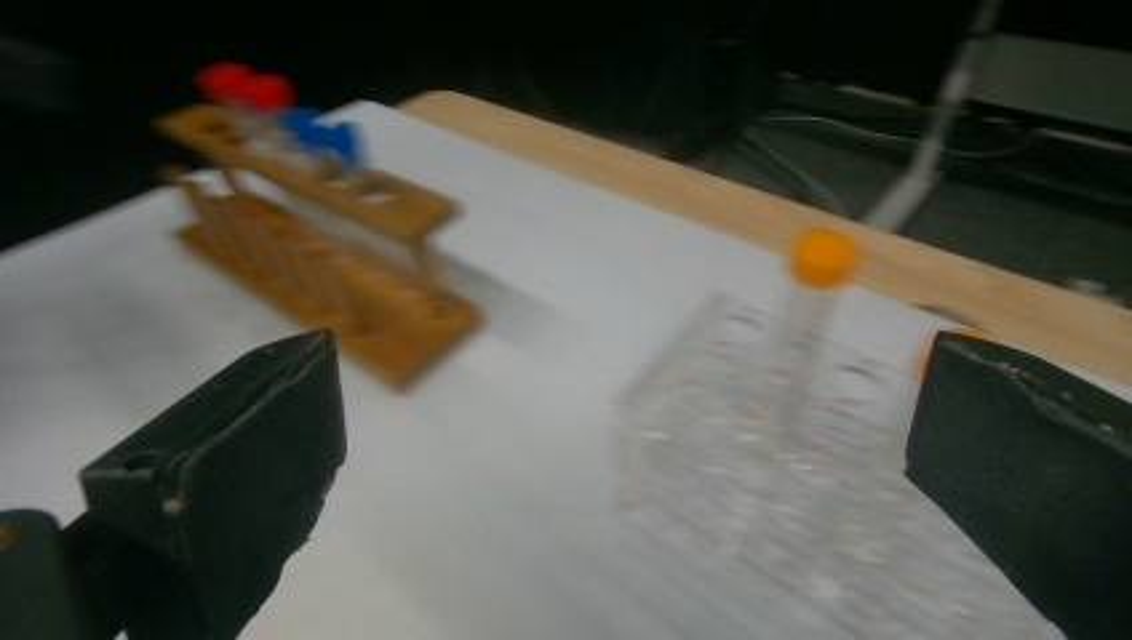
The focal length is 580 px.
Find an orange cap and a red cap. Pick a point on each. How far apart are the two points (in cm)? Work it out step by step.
Orange cap: at (823, 260), depth ~ 18.6 cm
Red cap: at (222, 76), depth ~ 30.4 cm
Offset in the image plane ~ 28.5 cm
Depth offset = 30.4 - 18.6 = 11.8 cm
Distance = sqrt(offset in the image plane**2 + depth offset**2) = sqrt(28.5**2 + 11.8**2) = 30.8 cm
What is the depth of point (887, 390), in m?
0.209
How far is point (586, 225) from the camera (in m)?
0.417
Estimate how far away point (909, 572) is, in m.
0.163
